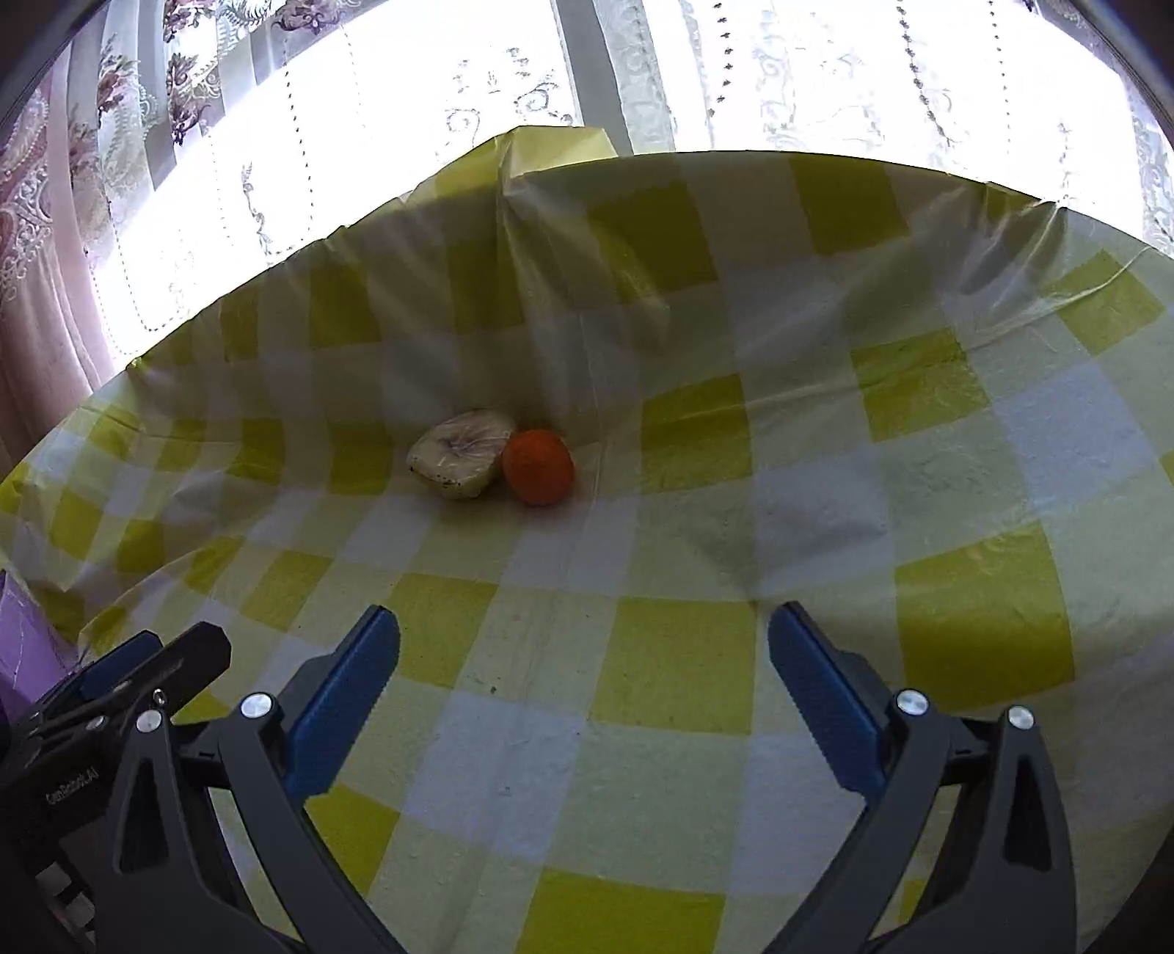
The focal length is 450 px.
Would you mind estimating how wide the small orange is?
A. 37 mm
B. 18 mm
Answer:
A.
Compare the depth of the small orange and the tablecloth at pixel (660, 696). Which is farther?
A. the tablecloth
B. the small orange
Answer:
B.
